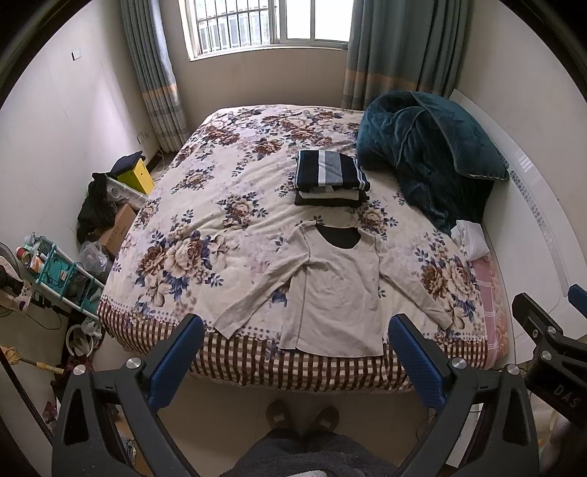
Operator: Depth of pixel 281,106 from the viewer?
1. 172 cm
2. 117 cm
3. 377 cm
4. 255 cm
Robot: 1.
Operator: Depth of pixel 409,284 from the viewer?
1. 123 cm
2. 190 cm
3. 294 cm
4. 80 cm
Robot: 4.
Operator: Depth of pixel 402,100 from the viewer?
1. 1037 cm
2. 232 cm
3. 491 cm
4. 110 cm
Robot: 4.
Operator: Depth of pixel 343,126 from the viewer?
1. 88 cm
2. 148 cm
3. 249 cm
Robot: 2.
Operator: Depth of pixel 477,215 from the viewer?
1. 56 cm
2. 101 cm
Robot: 2.
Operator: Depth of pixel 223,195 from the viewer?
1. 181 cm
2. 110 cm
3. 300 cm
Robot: 2.
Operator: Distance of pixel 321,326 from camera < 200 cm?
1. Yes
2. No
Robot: 1.
